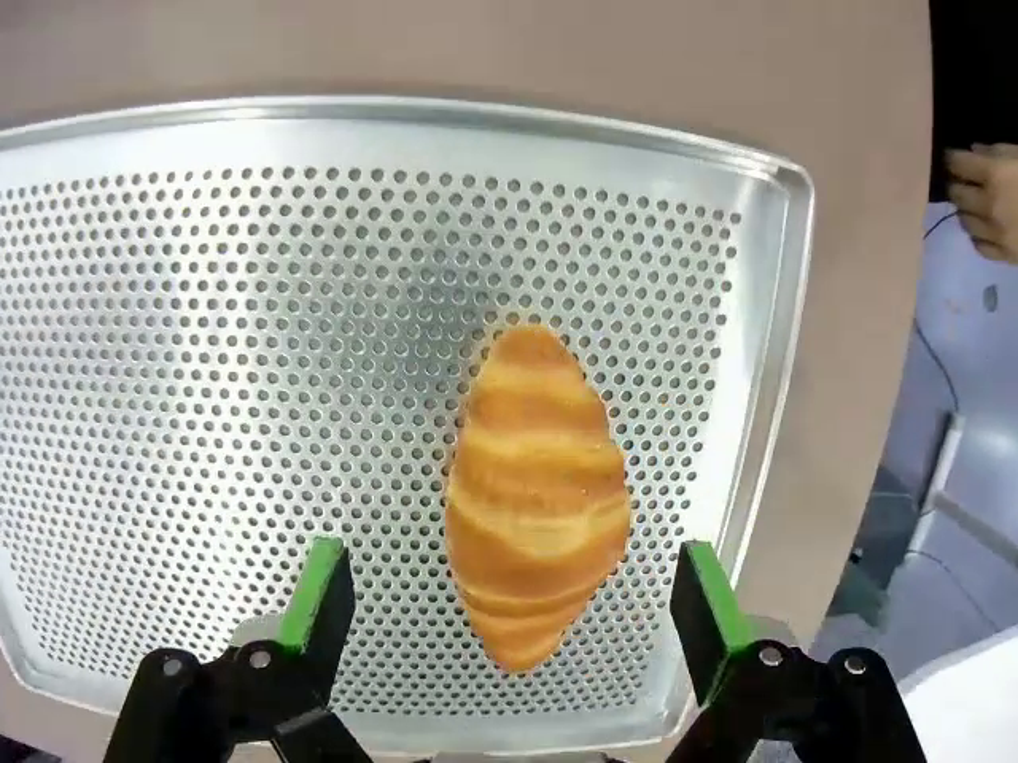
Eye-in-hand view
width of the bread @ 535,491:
6 centimetres
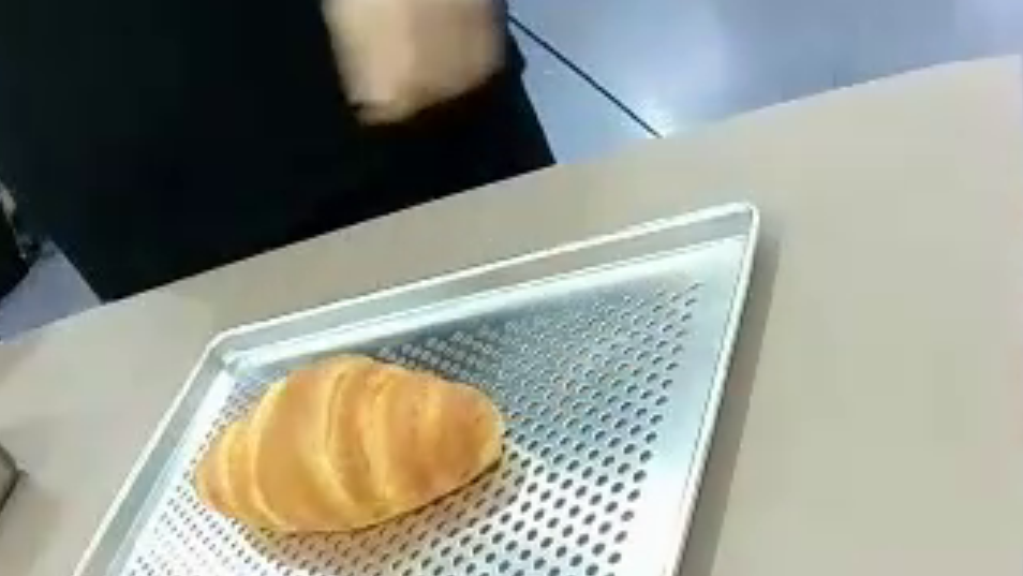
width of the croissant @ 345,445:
7 centimetres
